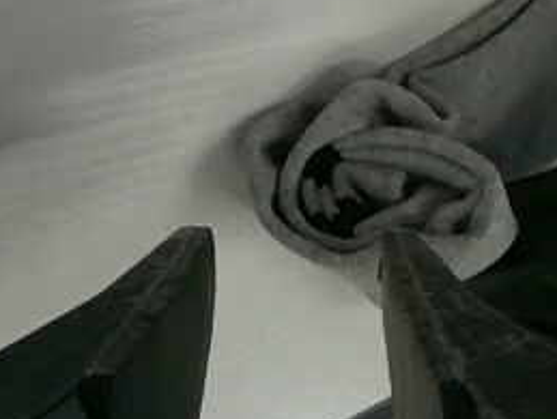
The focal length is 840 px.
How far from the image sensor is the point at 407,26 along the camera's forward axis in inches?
8.04

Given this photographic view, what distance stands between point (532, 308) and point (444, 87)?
66 mm

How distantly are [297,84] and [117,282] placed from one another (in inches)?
3.64

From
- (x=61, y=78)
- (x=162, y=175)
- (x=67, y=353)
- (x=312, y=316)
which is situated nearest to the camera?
(x=67, y=353)

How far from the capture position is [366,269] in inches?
8.38

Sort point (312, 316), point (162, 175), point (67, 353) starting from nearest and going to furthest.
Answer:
point (67, 353) < point (162, 175) < point (312, 316)

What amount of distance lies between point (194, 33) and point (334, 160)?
0.175 ft

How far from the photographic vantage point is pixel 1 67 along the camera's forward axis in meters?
0.149

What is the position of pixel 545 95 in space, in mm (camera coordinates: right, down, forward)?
(78, -33, 241)

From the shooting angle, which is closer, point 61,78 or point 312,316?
point 61,78

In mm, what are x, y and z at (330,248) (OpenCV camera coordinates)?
(13, 9, 206)

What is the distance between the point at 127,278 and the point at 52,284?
78 mm

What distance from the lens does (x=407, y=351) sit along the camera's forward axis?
0.105 metres

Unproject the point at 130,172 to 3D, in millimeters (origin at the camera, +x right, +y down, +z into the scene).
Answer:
(-31, -8, 182)

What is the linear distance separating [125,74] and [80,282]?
53 millimetres

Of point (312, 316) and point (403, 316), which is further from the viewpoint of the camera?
point (312, 316)

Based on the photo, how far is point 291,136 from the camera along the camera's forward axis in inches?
7.92

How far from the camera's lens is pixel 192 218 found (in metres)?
0.202

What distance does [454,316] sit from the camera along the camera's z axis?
0.099 metres

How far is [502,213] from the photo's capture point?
20.7 centimetres

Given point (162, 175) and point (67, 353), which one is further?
point (162, 175)

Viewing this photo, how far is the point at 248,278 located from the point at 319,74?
0.063 meters

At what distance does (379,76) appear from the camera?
21.0 centimetres
